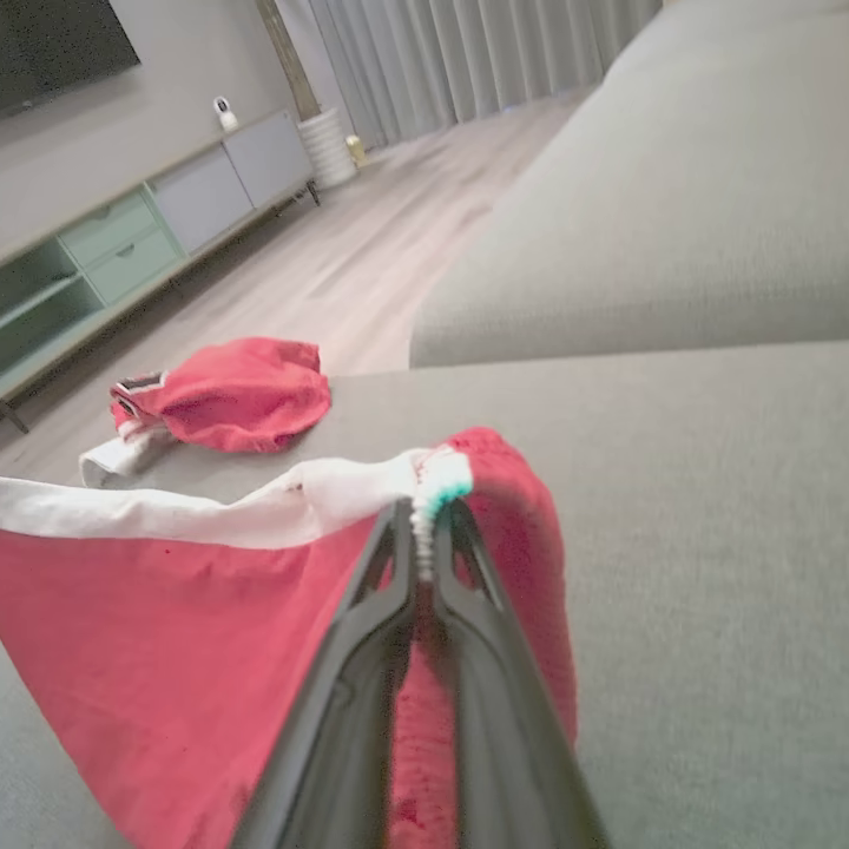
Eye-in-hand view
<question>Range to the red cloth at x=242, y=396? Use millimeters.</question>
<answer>~484 millimeters</answer>
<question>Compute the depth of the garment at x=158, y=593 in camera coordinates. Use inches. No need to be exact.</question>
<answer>~9 inches</answer>
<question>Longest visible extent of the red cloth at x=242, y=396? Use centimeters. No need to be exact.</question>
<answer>~18 centimeters</answer>
